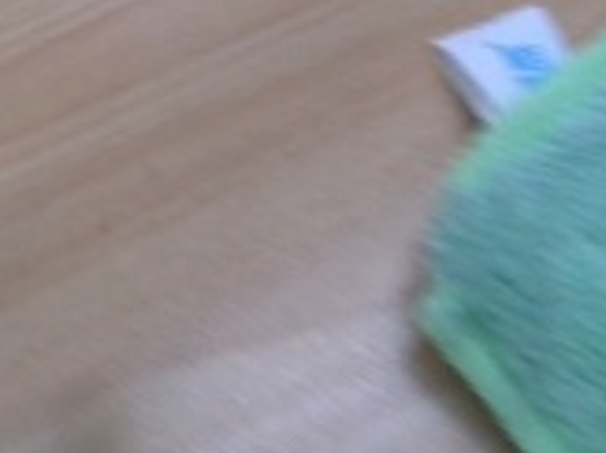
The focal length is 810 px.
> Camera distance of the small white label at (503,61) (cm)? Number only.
14.2
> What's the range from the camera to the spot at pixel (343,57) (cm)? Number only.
14.4
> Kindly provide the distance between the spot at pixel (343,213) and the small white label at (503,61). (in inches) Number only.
1.6
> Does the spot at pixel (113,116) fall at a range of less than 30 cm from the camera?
Yes
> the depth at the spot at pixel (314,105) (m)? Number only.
0.139
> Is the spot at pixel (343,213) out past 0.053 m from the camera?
Yes
